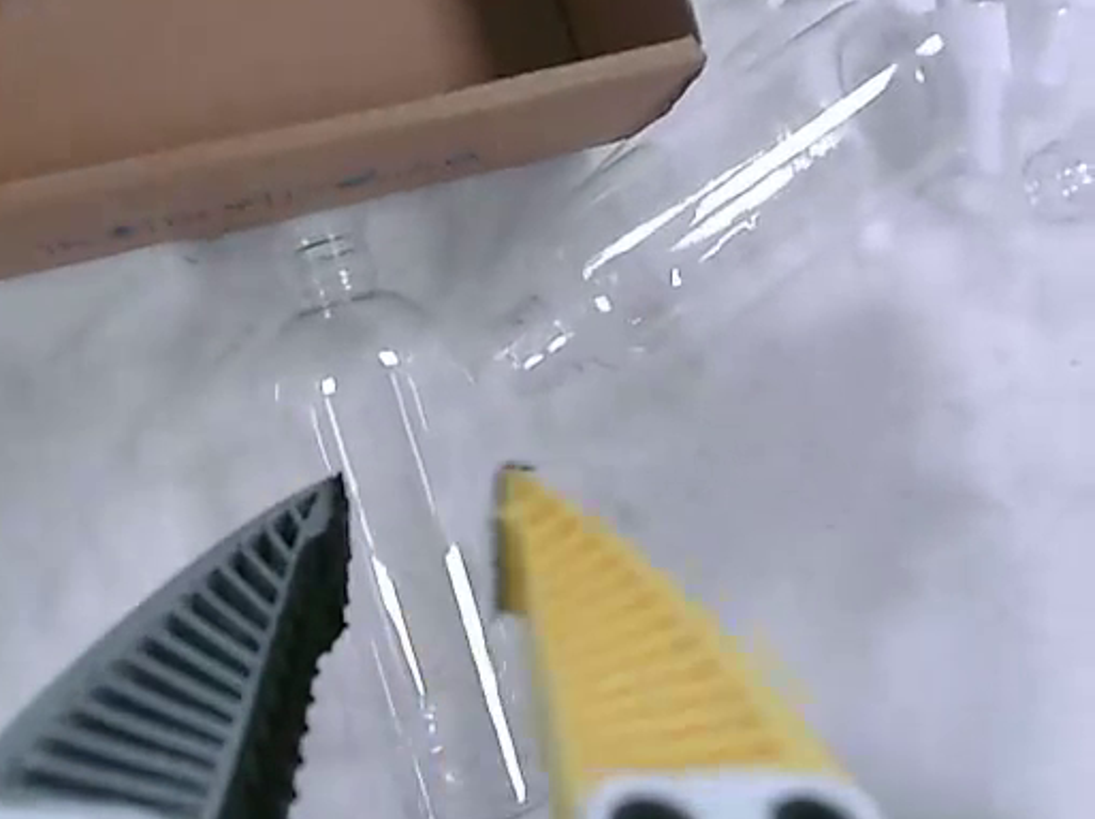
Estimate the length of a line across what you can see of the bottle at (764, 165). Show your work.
True span ≈ 13.8 cm
Endpoints: (485, 372), (940, 36)
Span in pixels = √((940 − 485)² + (372 − 36)²) = 566 px
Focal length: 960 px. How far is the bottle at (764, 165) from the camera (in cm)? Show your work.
Distance = focal length × true span / span in pixels = 960 × 13.8 / 566 = 23.4 cm
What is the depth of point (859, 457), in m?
0.221
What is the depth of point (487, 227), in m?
0.215
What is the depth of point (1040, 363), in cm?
23.1
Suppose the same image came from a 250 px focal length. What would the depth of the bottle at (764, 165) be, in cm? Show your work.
Distance = focal length × true span / span in pixels = 250 × 13.8 / 566 = 6.1 cm
